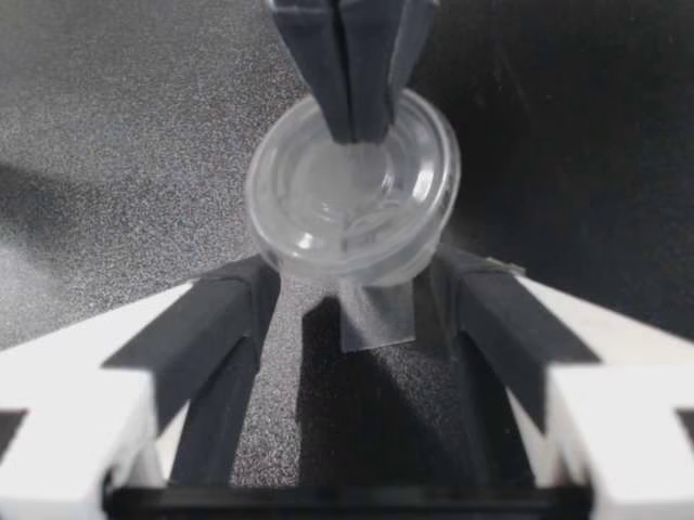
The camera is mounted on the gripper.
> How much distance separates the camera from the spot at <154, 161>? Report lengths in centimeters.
It's roughly 20.2 cm from the lens.
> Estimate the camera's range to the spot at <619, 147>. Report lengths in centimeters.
15.6 cm from the camera.
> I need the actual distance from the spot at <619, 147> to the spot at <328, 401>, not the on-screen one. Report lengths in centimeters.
Around 8.8 cm, point to point.
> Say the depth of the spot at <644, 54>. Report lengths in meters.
I'd estimate 0.161 m.
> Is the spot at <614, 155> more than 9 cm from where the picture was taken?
yes
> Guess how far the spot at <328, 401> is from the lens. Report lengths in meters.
0.160 m from the camera.
